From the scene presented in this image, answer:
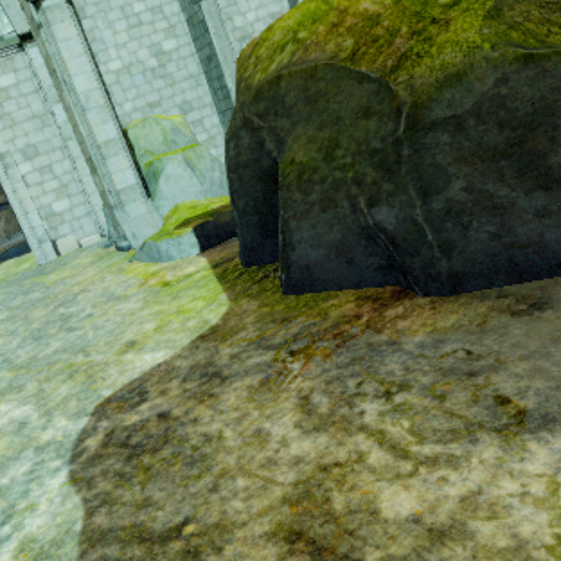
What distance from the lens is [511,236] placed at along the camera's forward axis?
515 cm

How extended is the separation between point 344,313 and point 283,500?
2514mm

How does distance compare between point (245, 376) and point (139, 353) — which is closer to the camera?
point (245, 376)

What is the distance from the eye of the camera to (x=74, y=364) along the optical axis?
6.67 meters

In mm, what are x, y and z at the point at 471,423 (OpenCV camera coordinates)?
(1080, 832, 3603)

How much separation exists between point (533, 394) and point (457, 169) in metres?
2.29

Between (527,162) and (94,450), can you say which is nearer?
(94,450)

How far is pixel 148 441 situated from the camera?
446 centimetres

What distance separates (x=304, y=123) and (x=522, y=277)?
2.90 m

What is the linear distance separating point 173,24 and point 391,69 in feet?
46.0

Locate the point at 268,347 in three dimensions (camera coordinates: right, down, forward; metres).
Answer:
(-0.14, 0.63, 5.43)

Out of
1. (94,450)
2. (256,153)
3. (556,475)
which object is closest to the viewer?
(556,475)

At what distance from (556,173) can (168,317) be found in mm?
4420

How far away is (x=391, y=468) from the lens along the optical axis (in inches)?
135

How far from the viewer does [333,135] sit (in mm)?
6266

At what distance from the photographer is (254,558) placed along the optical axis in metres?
3.03

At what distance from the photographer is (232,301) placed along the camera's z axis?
23.0 feet

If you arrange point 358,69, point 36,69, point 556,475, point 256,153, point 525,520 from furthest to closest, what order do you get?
point 36,69 > point 256,153 > point 358,69 > point 556,475 > point 525,520

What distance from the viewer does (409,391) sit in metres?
4.10

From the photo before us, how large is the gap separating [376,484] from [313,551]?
55 centimetres

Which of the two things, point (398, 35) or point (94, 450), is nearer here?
point (94, 450)

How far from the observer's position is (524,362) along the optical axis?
159 inches

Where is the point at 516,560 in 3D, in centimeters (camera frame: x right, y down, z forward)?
(97, 119, 267)
